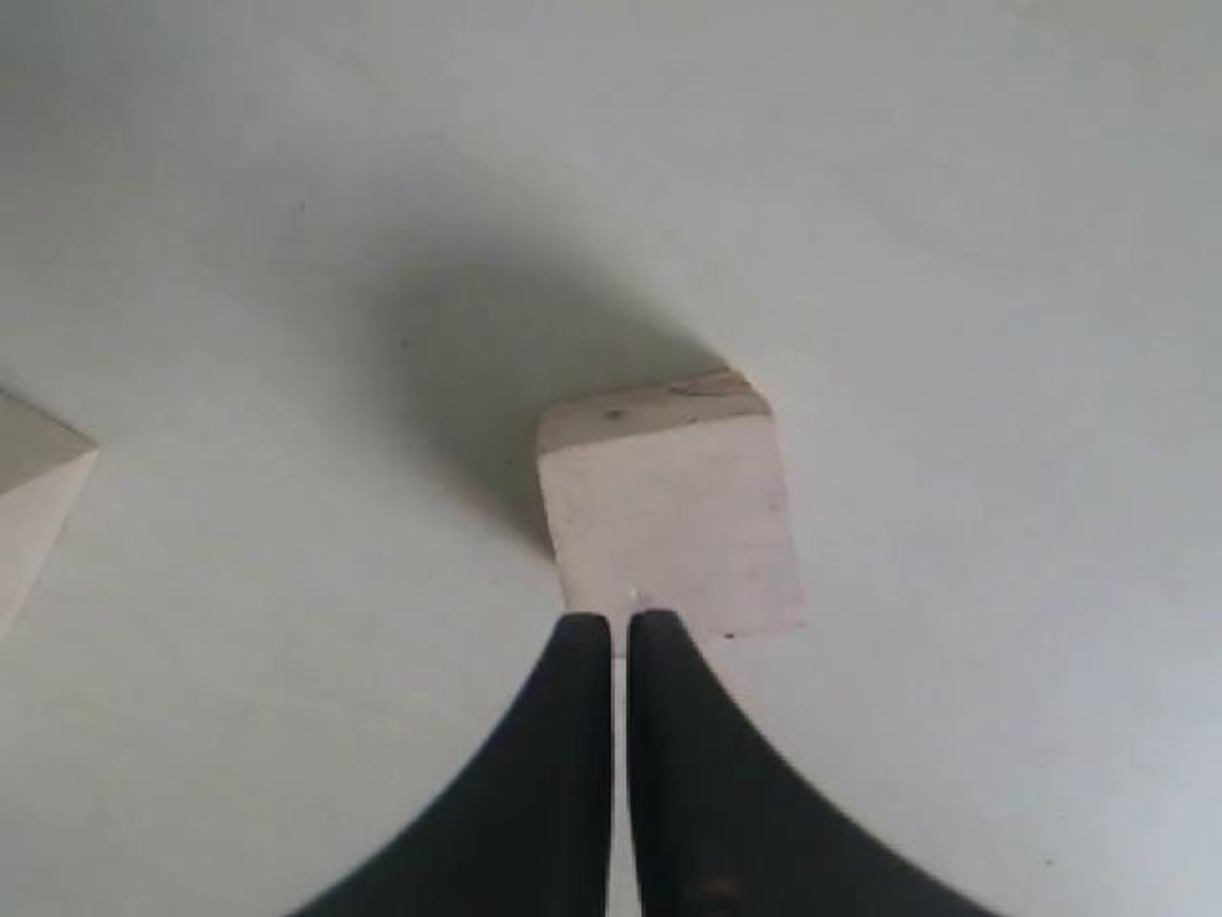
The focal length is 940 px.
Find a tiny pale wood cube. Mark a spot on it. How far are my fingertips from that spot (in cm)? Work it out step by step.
Where the fingertips would meet: pixel (620, 687), depth ≈ 12.0 cm
Tiny pale wood cube: pixel (663, 478), depth ≈ 15.5 cm
Ahead = object depth - fingertip depth = 15.5 - 12.0 = 3.5 cm
Right of the fingertips ≈ 0.8 cm
Down from the fingertips ≈ -2.5 cm
Distance = sqrt(ahead^2 + right^2 + down^2) = sqrt(3.5^2 + 0.8^2 + (-2.5)^2) = 4.4 cm
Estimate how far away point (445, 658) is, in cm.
20.3
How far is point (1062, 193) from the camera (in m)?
0.186
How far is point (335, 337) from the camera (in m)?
0.188
